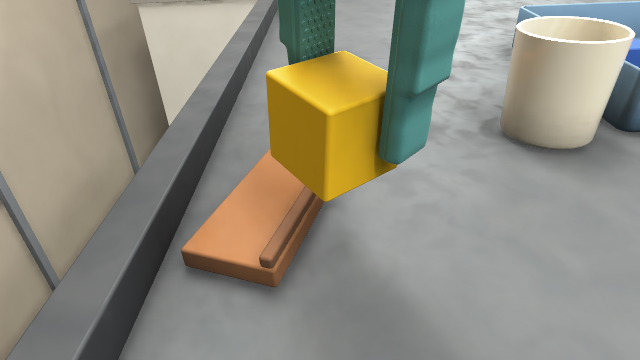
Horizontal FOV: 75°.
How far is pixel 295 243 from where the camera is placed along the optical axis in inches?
9.73

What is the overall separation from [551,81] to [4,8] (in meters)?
1.550

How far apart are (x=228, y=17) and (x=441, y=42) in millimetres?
1632

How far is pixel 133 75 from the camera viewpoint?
209.3 centimetres

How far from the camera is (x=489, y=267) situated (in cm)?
23.7

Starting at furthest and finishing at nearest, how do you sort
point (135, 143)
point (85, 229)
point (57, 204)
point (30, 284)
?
point (135, 143), point (85, 229), point (57, 204), point (30, 284)

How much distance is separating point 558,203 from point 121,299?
273 millimetres

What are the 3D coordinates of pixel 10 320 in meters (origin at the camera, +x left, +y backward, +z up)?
(0.933, -1.260, -0.423)

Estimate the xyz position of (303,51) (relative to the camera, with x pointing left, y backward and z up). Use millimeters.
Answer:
(8, -201, 62)

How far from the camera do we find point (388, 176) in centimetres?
31.9

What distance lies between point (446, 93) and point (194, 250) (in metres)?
0.326

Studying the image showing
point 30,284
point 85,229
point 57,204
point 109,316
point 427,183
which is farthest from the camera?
point 85,229

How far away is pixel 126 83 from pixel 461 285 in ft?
6.965

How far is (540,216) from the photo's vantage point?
0.272m

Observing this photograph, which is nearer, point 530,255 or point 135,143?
point 530,255

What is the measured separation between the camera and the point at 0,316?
122.3 cm

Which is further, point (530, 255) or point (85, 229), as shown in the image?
point (85, 229)

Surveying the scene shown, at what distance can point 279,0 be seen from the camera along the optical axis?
19.3cm

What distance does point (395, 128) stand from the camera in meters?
0.178

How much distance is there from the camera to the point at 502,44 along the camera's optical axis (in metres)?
0.592

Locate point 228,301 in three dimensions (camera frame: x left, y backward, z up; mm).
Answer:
(49, -224, -65)

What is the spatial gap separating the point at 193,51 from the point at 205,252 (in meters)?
1.634

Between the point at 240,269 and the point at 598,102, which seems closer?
the point at 240,269
